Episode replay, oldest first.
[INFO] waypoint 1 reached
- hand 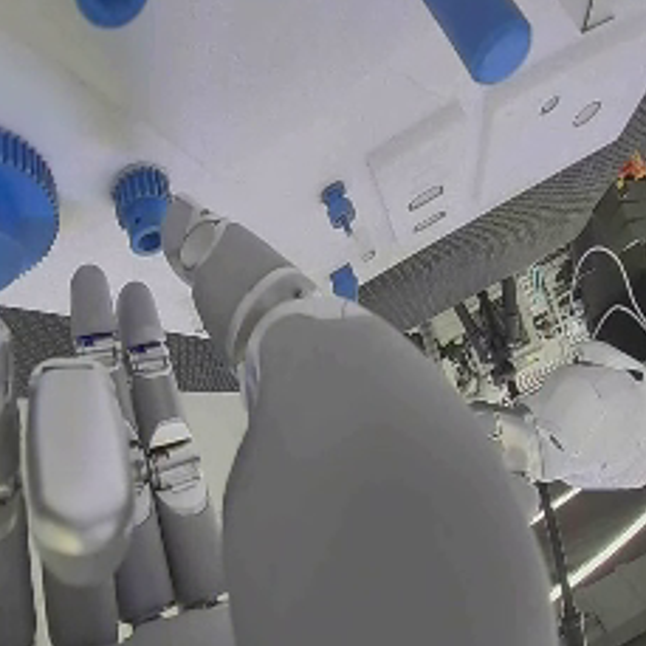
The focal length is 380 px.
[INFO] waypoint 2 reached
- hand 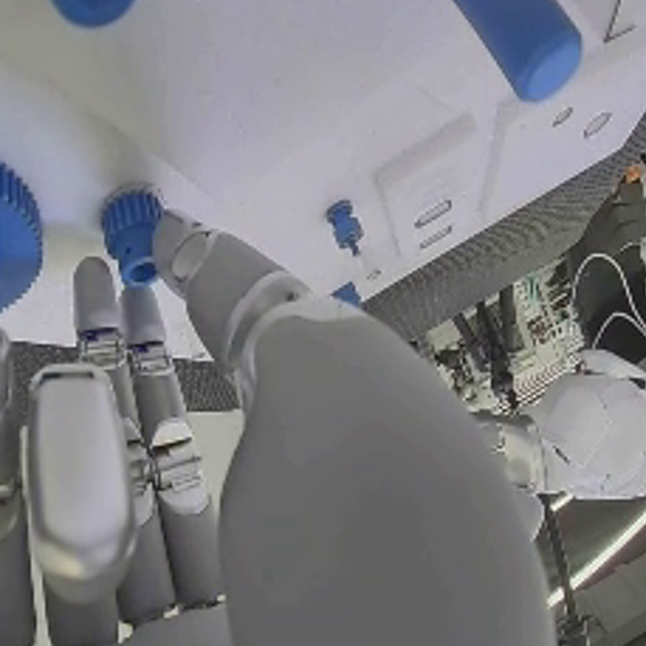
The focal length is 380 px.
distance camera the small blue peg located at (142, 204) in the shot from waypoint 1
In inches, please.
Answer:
approx. 4.8 inches
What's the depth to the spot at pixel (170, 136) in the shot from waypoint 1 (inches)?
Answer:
approx. 4.5 inches
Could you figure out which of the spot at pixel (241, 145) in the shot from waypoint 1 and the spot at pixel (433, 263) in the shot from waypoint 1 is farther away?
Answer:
the spot at pixel (433, 263) in the shot from waypoint 1
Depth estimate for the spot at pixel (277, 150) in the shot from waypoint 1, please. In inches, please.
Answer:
approx. 6.1 inches
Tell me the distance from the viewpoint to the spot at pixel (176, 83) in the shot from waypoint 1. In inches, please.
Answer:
approx. 3.9 inches
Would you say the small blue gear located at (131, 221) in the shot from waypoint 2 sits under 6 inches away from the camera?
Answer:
yes
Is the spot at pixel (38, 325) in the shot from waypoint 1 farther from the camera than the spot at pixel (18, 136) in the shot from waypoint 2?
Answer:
yes
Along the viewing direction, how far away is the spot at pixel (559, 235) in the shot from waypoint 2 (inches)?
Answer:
approx. 19.0 inches
